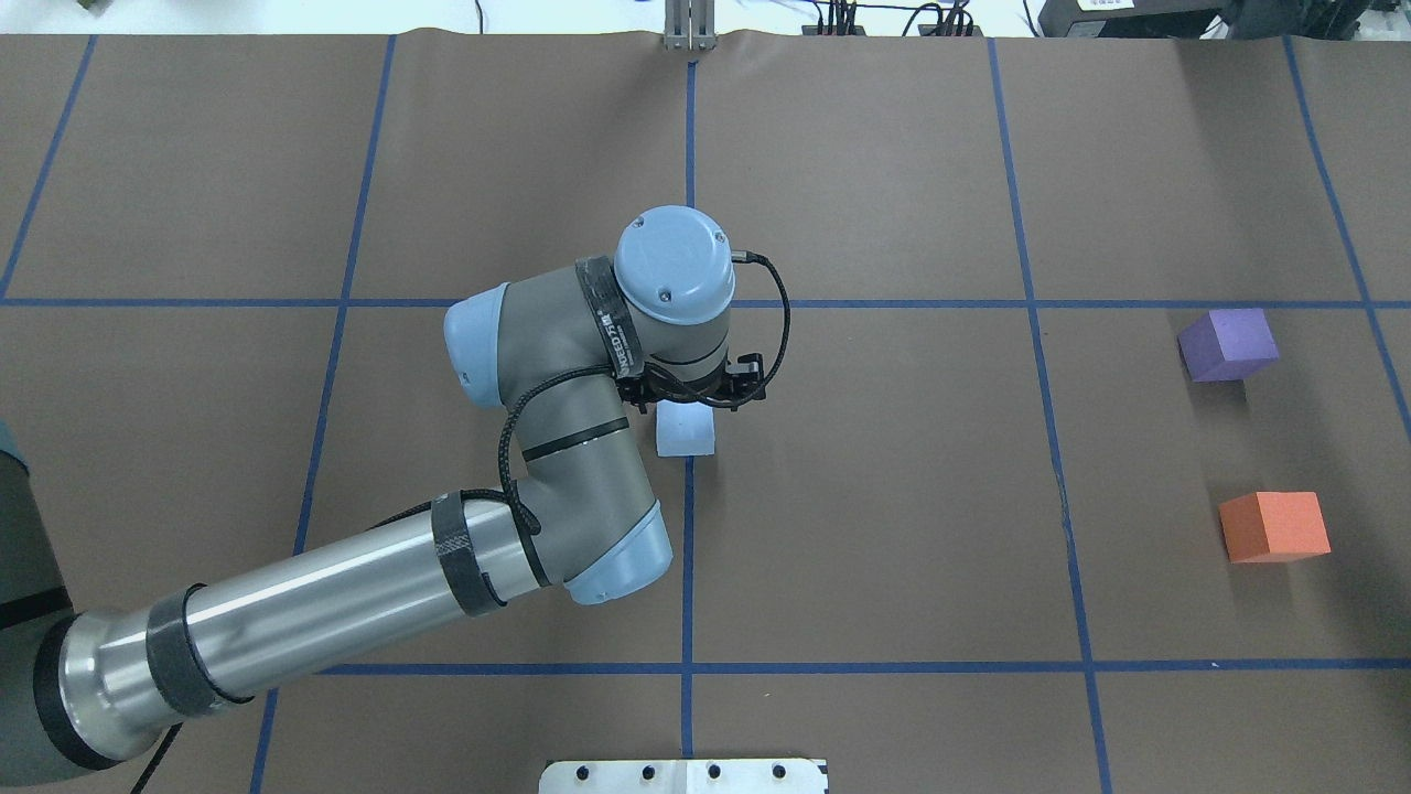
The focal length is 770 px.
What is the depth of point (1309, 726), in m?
0.75
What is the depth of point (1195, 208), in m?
0.95
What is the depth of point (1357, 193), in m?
0.97
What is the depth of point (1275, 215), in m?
0.95
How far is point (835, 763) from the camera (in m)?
0.72
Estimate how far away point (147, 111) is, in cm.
98.4
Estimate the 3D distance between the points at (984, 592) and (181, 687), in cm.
68.1
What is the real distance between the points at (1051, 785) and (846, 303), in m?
0.53
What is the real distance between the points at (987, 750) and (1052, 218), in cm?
61.1
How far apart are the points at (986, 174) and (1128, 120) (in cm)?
20.8
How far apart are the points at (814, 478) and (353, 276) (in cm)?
58.1
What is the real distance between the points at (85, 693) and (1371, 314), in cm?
124.6
